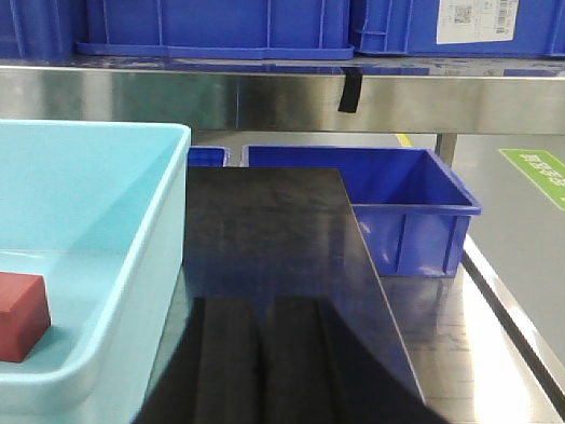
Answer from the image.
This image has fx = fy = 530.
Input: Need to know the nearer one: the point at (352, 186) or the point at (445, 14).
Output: The point at (445, 14)
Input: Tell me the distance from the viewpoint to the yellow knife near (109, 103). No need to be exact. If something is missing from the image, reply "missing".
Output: missing
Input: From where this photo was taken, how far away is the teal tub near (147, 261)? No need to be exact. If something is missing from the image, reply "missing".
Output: About 23cm
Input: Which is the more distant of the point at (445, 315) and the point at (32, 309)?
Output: The point at (445, 315)
